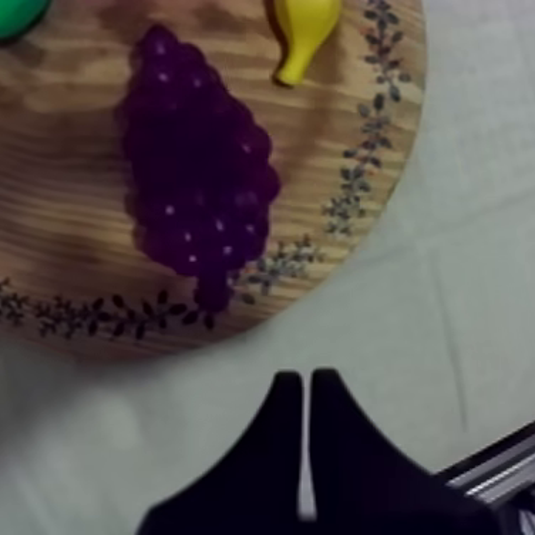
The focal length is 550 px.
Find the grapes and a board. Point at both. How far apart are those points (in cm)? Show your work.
Grapes: at (197, 178), depth ~ 23.0 cm
Board: at (2, 172), depth ~ 25.8 cm
Gap in the image plane ~ 11.3 cm
Depth gap = 25.8 - 23.0 = 2.8 cm
Total distance = sqrt(gap in the image plane**2 + depth gap**2) = sqrt(11.3**2 + 2.8**2) = 11.6 cm
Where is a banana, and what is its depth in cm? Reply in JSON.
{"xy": [303, 34], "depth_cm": 25.9}
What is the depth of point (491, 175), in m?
0.319
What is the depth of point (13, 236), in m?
0.262
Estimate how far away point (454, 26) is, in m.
0.296
